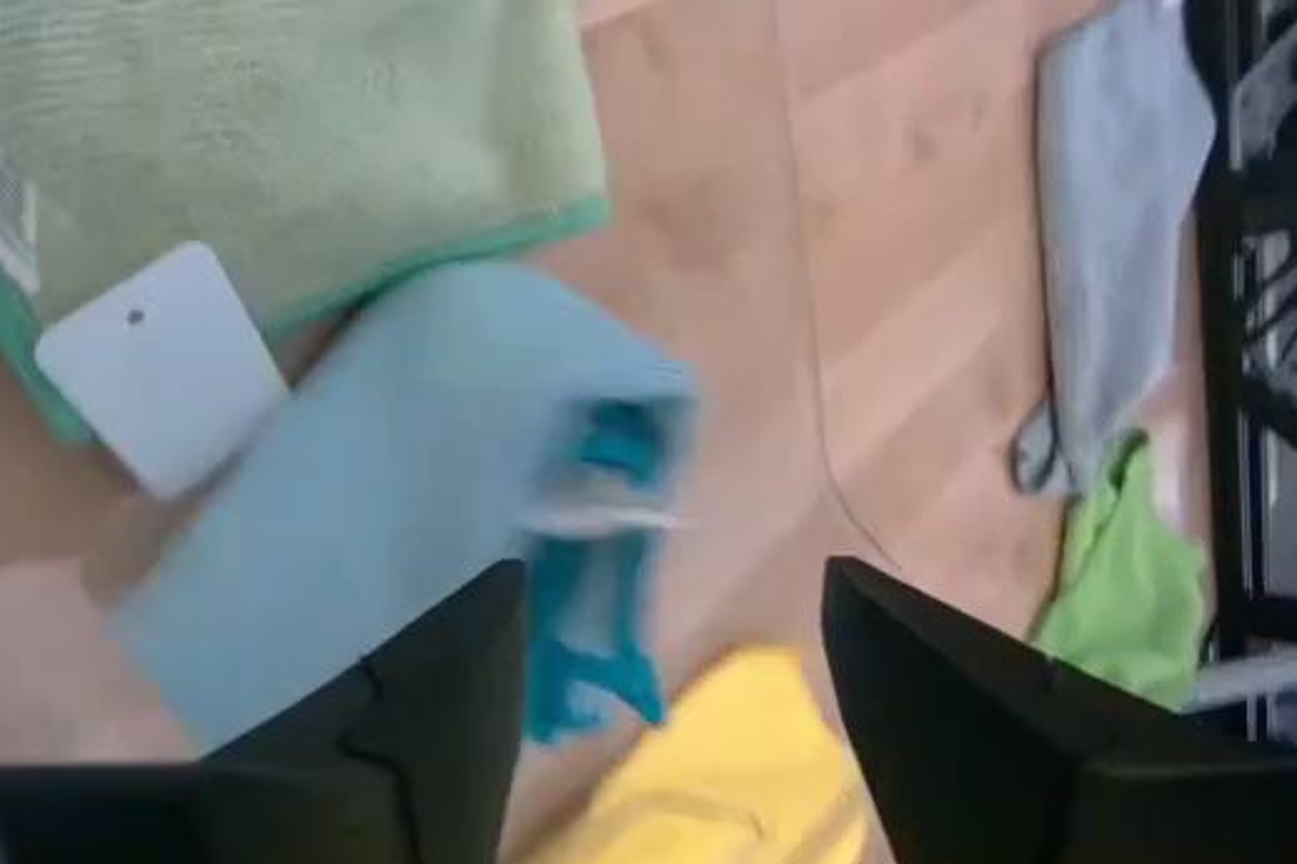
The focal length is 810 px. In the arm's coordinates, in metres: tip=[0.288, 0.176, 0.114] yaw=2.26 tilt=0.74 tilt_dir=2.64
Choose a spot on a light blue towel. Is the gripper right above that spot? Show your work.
Light blue towel: pixel (376, 502)
Where the gripper would land: (467, 537)
Error right in the picture ≈ -0.011 m
Error up in the picture ≈ 0.006 m
Picture right, in the arm's axes = (cos(yaw), sin(yaw)) = (cos(2.26), sin(2.26)) = (-0.636, 0.772)
Picture up, in the arm's axes = (-sin(yaw), cos(yaw)) = (-0.772, -0.636)
Move = error right × picture right + error up × picture up = -0.011 × (-0.636, 0.772) + 0.006 × (-0.772, -0.636) = (0.002, -0.012) m
New position = tip + move = (0.288, 0.176) + (0.002, -0.012) = (0.290, 0.164) m
Distance to move = √(0.002² + (-0.012)²) = 0.012 m
Lined up (within 0.02 m)? 0.012 < 0.02, so yes
